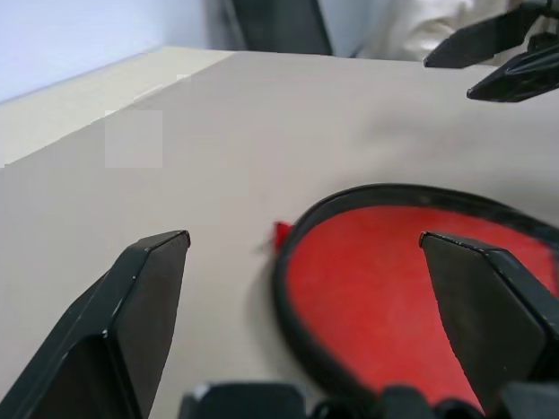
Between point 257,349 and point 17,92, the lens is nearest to point 257,349.
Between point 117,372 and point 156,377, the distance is 1.5 cm.
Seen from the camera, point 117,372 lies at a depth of 6.1 cm.
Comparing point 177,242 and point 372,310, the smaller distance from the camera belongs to point 177,242.
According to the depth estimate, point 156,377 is 7.3 cm from the camera.
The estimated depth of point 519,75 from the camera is 19.1 cm.
